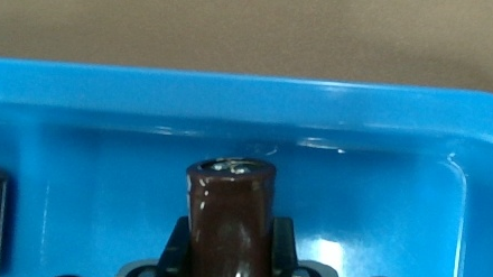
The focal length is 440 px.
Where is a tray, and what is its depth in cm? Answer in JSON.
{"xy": [450, 193], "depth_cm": 15.6}
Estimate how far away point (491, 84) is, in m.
0.15
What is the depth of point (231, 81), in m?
0.13
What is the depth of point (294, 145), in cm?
15.8
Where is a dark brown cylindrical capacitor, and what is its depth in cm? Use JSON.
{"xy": [229, 190], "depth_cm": 13.1}
